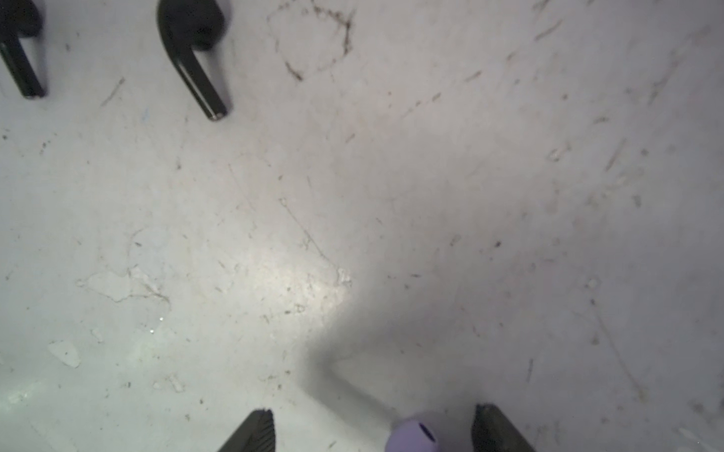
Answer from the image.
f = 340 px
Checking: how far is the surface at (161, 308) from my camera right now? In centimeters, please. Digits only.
12.2
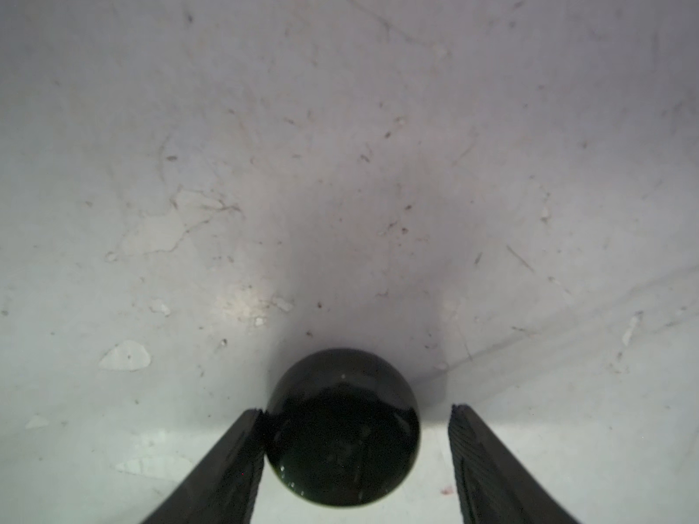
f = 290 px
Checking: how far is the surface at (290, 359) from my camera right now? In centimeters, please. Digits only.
10.2
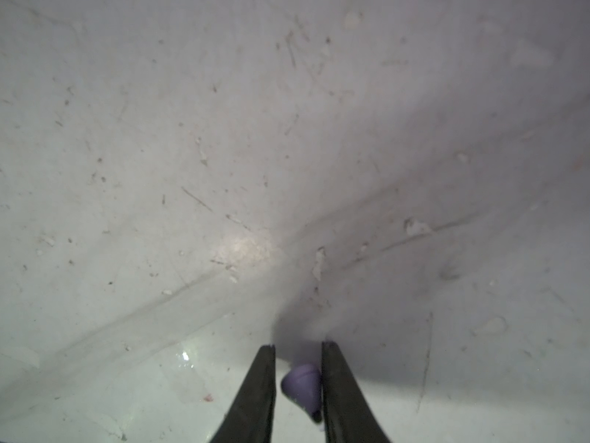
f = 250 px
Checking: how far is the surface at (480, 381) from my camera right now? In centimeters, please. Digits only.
8.8
